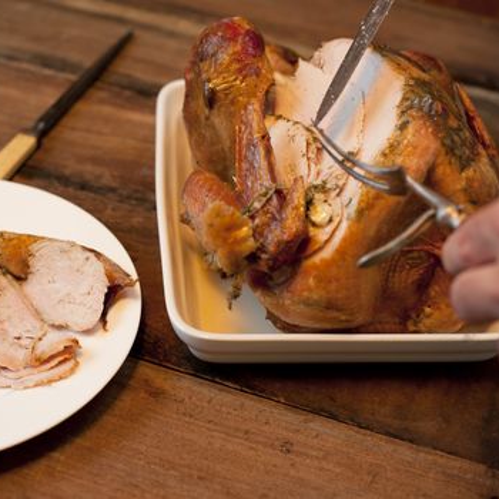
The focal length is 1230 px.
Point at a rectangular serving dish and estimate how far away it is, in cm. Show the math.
Position in the image: (247, 311)
Edges: (158, 223), (481, 359)
Apparent span = sqrt((481 - 158)^2 + (359 - 223)^2) = 350 px
Actual span: about 26.0 cm
Distance from the camera = focal length * actual span / apparent span = 1230 * 26.0 / 350 = 91.4 cm
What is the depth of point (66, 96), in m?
1.175
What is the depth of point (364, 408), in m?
0.881
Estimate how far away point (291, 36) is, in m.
1.368
